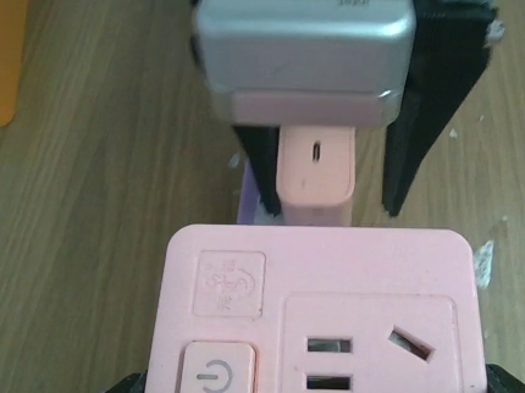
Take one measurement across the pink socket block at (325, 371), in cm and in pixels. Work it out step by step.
Physical size ≈ 5.7 cm
Edge pixels: (148, 371), (484, 371)
Apparent size = 484 - 148 = 336 px
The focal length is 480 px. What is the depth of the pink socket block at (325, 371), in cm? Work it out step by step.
Distance = focal length · physical size / apparent size = 480 · 5.7 / 336 = 8.1 cm
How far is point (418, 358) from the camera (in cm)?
8.2
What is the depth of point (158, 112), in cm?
26.6
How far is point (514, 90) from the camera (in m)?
0.276
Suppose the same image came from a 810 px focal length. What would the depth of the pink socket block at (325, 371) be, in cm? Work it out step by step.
Distance = focal length · physical size / apparent size = 810 · 5.7 / 336 = 13.7 cm
